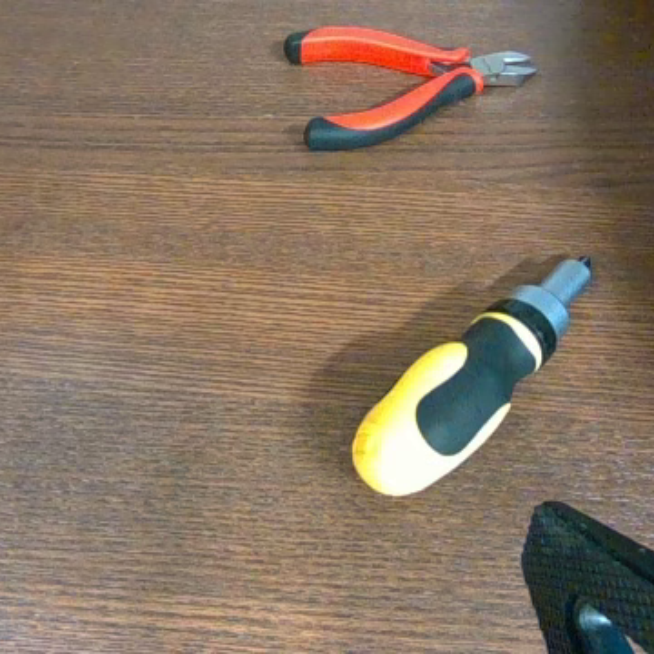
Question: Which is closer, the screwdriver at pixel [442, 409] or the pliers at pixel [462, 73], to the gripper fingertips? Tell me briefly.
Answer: The screwdriver is nearest.

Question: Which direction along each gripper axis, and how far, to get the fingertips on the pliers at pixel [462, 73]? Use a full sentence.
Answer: The gripper should go 90 mm right, 60 mm up and 204 mm forward.

